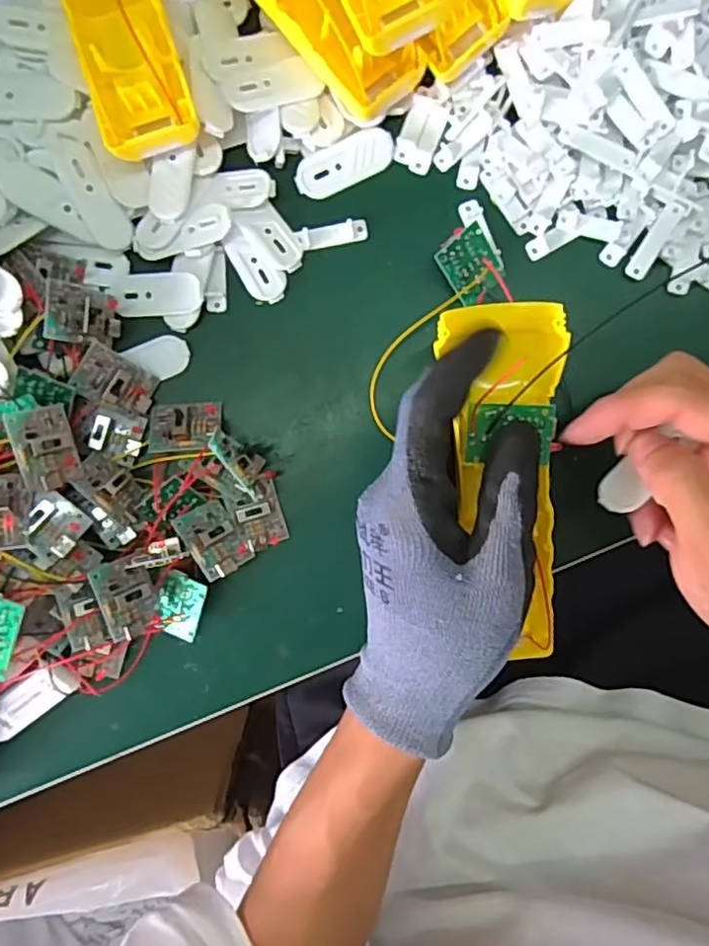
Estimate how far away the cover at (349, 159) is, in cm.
30.2
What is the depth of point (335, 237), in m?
0.305
